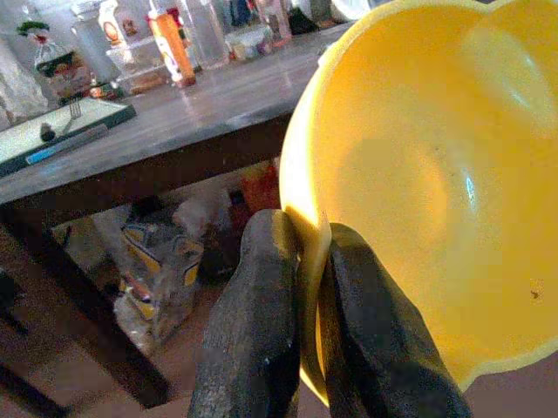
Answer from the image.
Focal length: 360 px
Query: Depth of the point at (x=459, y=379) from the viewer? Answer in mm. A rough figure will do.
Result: 104
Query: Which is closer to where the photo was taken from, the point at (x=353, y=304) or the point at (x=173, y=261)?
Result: point at (x=353, y=304)
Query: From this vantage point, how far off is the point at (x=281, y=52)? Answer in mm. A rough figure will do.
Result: 853
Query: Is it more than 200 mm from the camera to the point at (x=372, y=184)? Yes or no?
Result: No
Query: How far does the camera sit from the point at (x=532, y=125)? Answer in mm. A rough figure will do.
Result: 150
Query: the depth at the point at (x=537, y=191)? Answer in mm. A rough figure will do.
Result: 151
